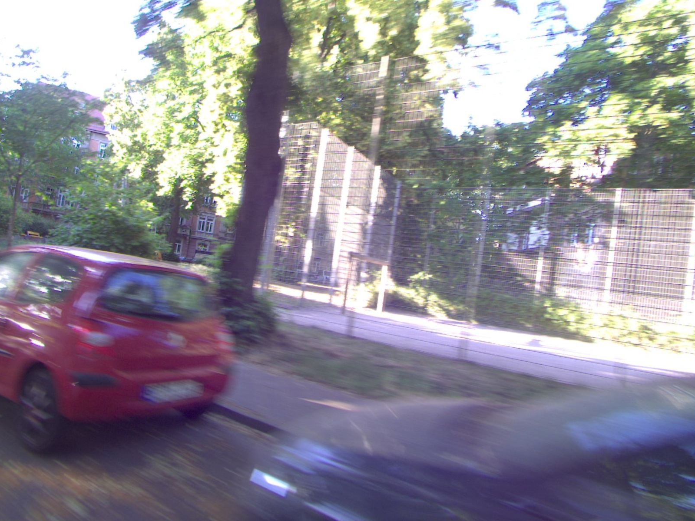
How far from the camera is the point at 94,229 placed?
47.7 ft

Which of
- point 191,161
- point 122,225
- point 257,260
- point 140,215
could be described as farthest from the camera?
point 191,161

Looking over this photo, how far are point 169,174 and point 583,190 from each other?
89.7 ft

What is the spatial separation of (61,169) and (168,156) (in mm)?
19650

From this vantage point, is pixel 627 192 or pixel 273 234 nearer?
pixel 627 192

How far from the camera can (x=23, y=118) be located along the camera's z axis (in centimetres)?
1310

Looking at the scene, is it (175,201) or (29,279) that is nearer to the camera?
(29,279)

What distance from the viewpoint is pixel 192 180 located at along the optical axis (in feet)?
99.9

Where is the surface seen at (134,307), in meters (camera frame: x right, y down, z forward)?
(-1.68, 0.36, 3.33)

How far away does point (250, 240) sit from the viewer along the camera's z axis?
7305 mm

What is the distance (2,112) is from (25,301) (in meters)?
12.3

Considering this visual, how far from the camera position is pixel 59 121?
11981 millimetres

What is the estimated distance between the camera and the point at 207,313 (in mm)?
3870

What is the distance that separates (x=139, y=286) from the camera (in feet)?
11.1

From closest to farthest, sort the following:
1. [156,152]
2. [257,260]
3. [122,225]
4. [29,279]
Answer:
[29,279], [257,260], [122,225], [156,152]

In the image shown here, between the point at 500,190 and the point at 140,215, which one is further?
the point at 140,215

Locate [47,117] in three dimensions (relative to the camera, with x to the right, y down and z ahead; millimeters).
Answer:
(-8328, -3829, 11765)

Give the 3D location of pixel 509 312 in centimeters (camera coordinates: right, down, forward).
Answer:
(706, 217, 1885)

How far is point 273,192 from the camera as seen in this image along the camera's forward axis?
7.15 meters

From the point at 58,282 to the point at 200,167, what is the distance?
23838 millimetres

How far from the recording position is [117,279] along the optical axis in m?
3.29

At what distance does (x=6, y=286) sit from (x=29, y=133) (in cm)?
1082

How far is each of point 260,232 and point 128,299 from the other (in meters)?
4.05
